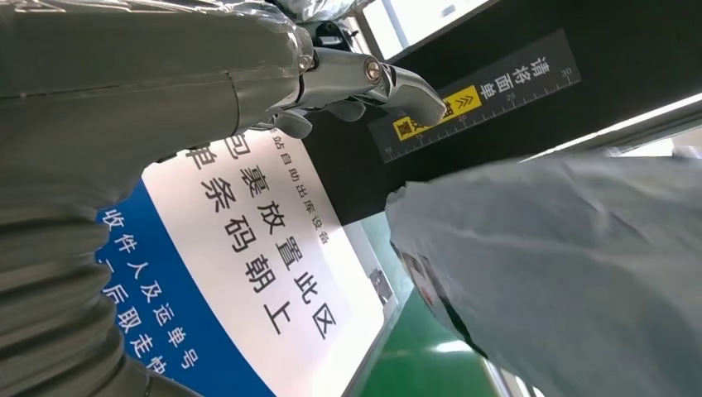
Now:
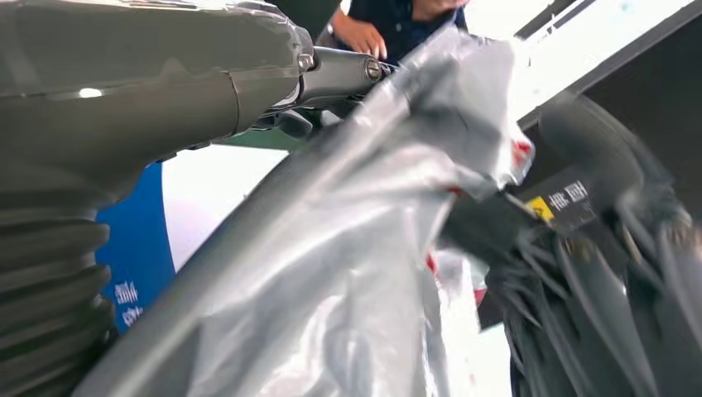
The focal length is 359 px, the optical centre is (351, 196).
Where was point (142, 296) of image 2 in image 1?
hidden
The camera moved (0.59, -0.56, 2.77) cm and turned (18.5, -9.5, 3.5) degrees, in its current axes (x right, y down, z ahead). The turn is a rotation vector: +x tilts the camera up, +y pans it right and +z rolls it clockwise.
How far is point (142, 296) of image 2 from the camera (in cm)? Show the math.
Same point in image 1: hidden, so can't triangulate
Estimated depth ~ 24.8 cm
